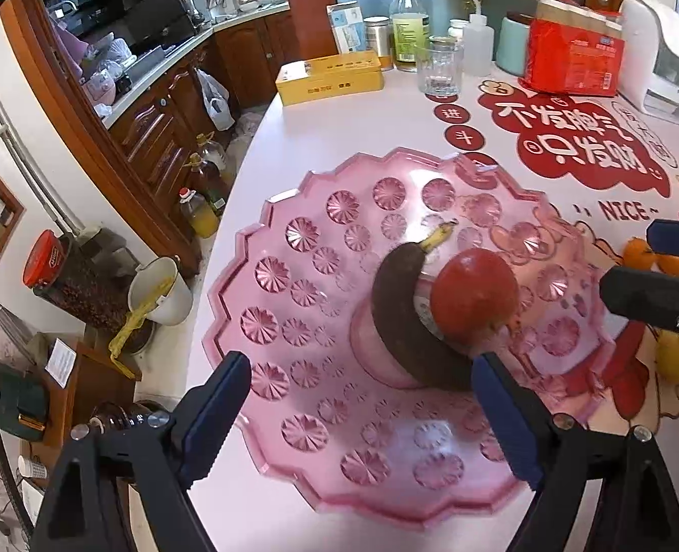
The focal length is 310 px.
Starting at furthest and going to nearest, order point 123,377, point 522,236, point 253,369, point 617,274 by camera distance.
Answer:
point 123,377
point 522,236
point 253,369
point 617,274

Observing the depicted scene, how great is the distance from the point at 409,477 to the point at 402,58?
629 mm

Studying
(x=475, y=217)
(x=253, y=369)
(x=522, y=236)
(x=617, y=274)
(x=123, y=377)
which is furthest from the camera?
(x=123, y=377)

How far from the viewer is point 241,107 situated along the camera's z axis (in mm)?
1919

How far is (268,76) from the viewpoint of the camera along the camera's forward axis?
1751 mm

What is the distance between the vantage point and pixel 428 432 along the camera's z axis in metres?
0.178

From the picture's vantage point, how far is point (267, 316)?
0.741 feet

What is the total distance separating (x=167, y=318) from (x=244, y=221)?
99.2 centimetres

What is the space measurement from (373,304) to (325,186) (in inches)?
4.29

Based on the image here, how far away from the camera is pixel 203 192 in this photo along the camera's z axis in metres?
1.338

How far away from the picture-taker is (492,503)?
0.109 metres

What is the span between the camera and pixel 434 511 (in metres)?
0.116

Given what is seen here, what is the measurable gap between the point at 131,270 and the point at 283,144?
1098 mm

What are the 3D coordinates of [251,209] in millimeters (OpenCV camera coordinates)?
(-104, -77, 351)

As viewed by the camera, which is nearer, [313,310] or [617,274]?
[617,274]

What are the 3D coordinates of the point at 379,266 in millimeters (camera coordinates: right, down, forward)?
(32, -7, 249)

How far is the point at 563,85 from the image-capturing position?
1.270 feet

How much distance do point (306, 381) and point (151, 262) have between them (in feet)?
3.999

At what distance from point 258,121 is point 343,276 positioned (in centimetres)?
194.5

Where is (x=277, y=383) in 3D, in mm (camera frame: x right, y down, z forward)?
(-42, 71, 198)

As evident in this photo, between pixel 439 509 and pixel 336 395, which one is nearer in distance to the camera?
pixel 439 509

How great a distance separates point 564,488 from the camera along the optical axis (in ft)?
0.140

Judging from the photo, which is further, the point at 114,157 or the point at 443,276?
the point at 114,157
